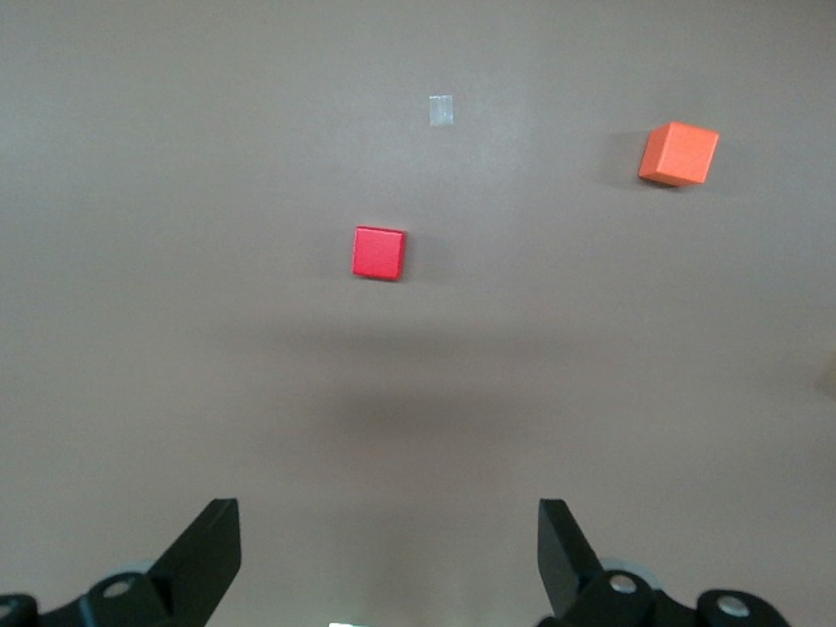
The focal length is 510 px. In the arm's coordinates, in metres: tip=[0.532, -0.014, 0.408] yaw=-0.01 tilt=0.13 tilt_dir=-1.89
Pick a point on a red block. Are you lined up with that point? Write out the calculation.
Red block: pixel (379, 247)
Going straight down, the gripper lands at: (427, 295)
Error right in the image ≈ -0.047 m
Error up in the image ≈ 0.058 m
Image right, in the arm's axes = (cos(yaw), sin(yaw)) = (cos(-0.01), sin(-0.01)) = (1.000, -0.010)
Image up, in the arm's axes = (-sin(yaw), cos(yaw)) = (0.010, 1.000)
Move = error right × image right + error up × image up = -0.047 × (1.000, -0.010) + 0.058 × (0.010, 1.000) = (-0.046, 0.058) m
New position = tip + move = (0.532, -0.014) + (-0.046, 0.058) = (0.486, 0.044) m
Distance to move = √((-0.046)² + 0.058²) = 0.074 m
Lined up (within 0.02 m)? 0.074 ≥ 0.02, so no
